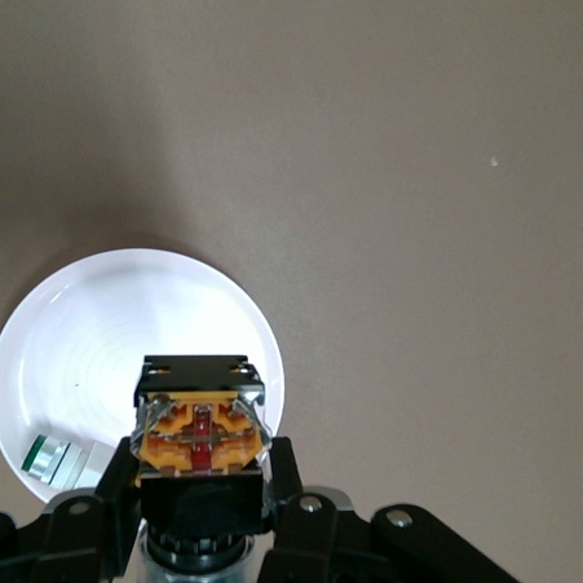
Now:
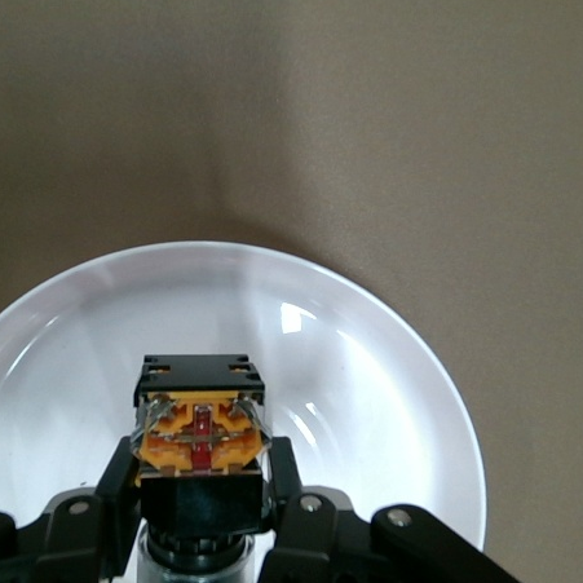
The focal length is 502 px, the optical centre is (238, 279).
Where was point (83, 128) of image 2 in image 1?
[58, 197]
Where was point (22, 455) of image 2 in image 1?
[43, 372]
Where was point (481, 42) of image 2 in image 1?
[256, 134]
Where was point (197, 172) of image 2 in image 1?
[119, 213]
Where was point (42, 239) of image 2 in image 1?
[42, 256]
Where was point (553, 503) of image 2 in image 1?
[331, 367]
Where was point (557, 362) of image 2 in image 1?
[320, 291]
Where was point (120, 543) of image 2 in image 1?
on the gripper
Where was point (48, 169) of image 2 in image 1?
[42, 220]
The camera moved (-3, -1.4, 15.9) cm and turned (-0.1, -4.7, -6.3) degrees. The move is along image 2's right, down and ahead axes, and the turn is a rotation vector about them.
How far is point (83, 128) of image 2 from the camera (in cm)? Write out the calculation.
Match in image 1: (58, 197)
Lens distortion: small
With the camera's turn undone = (58, 197) rotated by (0.1, 4.7, 6.3) degrees = (113, 182)
Disparity in y = 182 - 128 = 54 px
Pixels from centre = 182 - 279 = -97 px
Depth = (focal length · move down - pixels from centre · move ahead) / disparity = (502 · (-1.4) - (-97) · 15.9) / 54 = (-702.8 - (-1542.3)) / 54 = 839.5 / 54 = 15.5 cm
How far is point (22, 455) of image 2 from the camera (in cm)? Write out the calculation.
Match in image 1: (43, 372)
Lens distortion: small
With the camera's turn undone = (43, 372) rotated by (0.1, 4.7, 6.3) degrees = (80, 349)
Disparity in y = 349 - 455 = -106 px
Pixels from centre = 349 - 279 = 70 px
Depth = (focal length · move down - pixels from centre · move ahead) / disparity = (502 · (-1.4) - 70 · 15.9) / (-106) = (-702.8 - 1113) / (-106) = -1815.8 / (-106) = 17.1 cm
